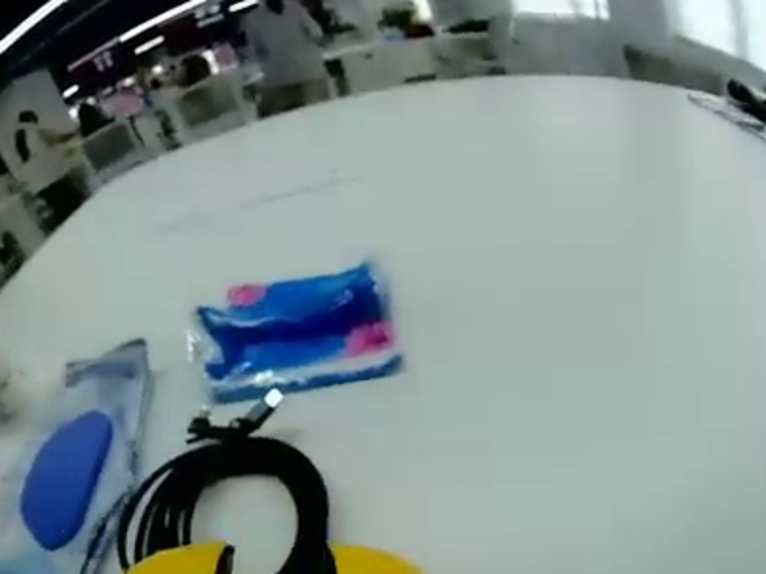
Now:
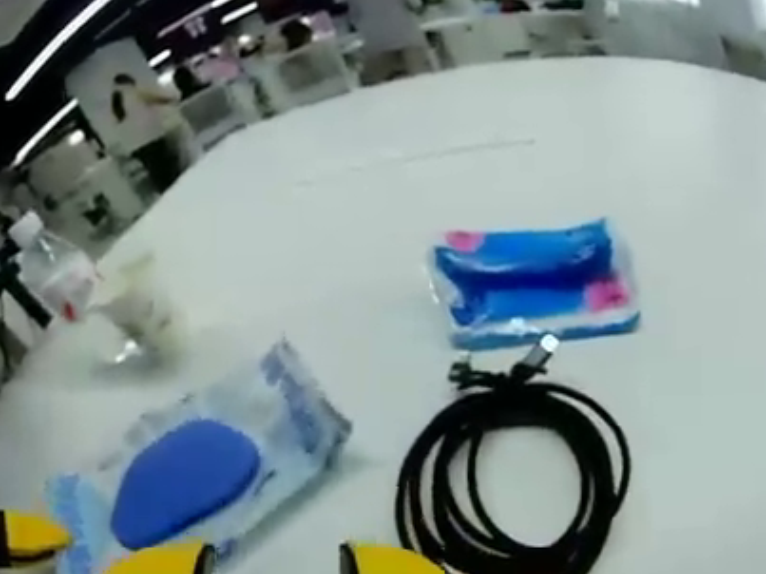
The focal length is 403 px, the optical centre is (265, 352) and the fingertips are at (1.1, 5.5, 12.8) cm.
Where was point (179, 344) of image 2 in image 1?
[21, 400]
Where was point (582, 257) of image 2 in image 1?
[340, 303]
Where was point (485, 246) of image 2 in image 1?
[265, 297]
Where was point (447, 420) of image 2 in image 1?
[173, 474]
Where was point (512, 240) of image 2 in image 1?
[288, 289]
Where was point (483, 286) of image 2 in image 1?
[243, 340]
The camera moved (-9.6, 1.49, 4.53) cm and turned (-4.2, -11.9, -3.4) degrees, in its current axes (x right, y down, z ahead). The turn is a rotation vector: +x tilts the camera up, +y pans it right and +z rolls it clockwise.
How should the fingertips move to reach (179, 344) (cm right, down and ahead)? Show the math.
Same point in image 1: (21, 400)
Lens distortion: too large to triangulate
Depth by eye ≈ 35.5 cm
Right of the camera = (x - centre x) * depth / focal length = (179 - 265) * 35.5 / 403 = -7.6 cm
Down from the camera = (y - centre y) * depth / focal length = (344 - 352) * 35.5 / 403 = -0.7 cm
Offset = (right, down, depth) - fingertips = (-7.6, -0.7, 35.5) - (1.1, 5.5, 12.8) = (-8.7, -6.2, 22.7) cm
Would the fingertips close on that exact spot? no
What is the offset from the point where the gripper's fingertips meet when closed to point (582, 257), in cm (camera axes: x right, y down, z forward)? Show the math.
Same point in image 1: (340, 303)
Lens distortion: too large to triangulate
Depth by eye ≈ 18.9 cm
Right of the camera ≈ 19.8 cm
Down from the camera ≈ -5.9 cm
Offset = (right, down, depth) - fingertips = (19.8, -5.9, 18.9) - (1.1, 5.5, 12.8) = (18.7, -11.4, 6.1) cm
Would the fingertips close on that exact spot? no
